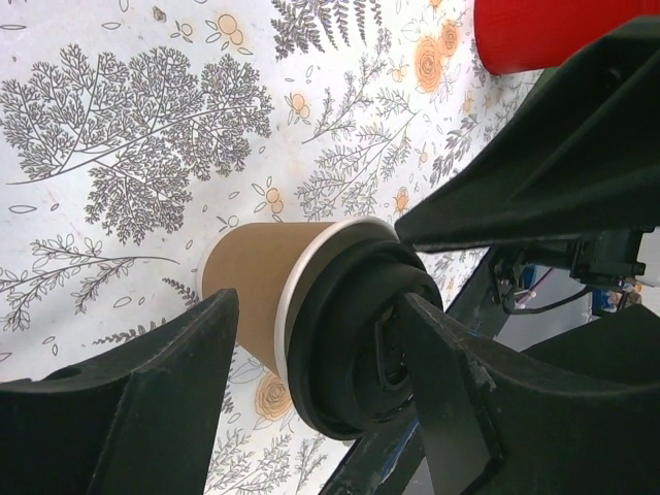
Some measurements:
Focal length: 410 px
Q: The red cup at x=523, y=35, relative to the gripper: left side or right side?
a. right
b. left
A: a.
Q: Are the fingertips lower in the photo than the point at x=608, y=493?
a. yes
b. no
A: b.
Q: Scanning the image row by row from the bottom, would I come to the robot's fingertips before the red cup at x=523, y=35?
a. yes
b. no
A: a.
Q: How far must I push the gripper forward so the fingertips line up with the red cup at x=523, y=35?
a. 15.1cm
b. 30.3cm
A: b.
